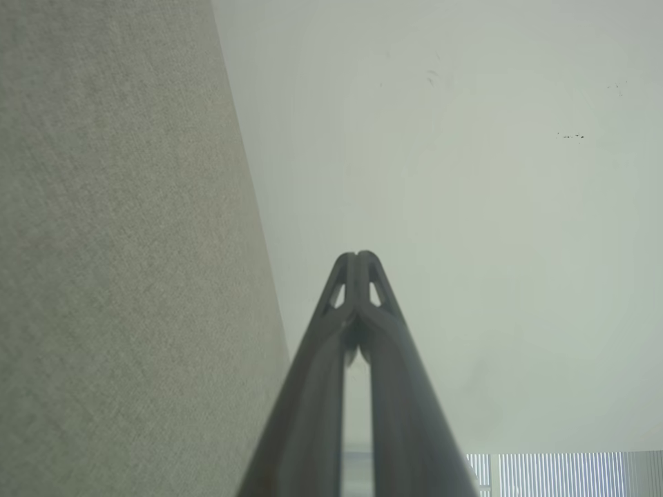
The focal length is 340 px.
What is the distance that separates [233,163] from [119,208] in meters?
0.166

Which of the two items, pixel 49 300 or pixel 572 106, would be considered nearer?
pixel 49 300

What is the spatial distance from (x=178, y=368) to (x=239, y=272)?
0.405 feet

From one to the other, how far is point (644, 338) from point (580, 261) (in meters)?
0.293

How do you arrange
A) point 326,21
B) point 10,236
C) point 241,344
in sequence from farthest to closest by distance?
point 326,21
point 241,344
point 10,236

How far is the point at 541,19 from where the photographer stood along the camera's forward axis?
443 millimetres

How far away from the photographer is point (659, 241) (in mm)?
593

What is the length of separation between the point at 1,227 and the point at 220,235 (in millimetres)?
181

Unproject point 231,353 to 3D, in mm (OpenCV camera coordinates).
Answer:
(-94, 100, 337)

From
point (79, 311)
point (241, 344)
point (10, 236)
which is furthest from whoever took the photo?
point (241, 344)

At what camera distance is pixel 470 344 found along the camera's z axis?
0.852 m

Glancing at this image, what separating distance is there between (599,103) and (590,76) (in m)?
0.051

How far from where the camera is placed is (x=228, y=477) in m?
0.329

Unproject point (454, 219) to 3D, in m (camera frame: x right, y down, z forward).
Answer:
(0.243, -0.057, 0.648)

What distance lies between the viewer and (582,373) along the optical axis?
0.795 metres

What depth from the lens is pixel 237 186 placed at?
35.9 cm

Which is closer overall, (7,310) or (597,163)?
(7,310)

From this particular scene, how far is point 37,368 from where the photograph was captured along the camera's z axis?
0.510 feet

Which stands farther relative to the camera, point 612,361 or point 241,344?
point 612,361

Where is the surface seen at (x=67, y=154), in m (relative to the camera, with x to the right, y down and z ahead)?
(-0.122, -0.044, 0.166)

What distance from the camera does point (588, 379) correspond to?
80.0 centimetres

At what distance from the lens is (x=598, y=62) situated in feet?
1.513

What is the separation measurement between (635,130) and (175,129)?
0.687 m
